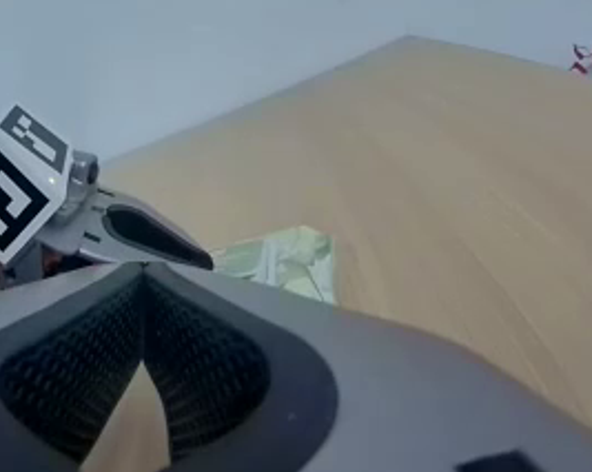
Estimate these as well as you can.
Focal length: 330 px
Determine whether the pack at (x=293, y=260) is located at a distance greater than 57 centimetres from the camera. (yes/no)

no

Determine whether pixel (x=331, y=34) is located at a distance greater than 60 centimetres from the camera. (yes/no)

yes

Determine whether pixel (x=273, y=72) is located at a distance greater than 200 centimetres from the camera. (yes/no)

no

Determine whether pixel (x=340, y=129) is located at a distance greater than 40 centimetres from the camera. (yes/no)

yes

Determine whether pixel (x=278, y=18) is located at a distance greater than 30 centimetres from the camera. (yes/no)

yes

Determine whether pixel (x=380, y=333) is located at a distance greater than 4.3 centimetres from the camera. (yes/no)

yes

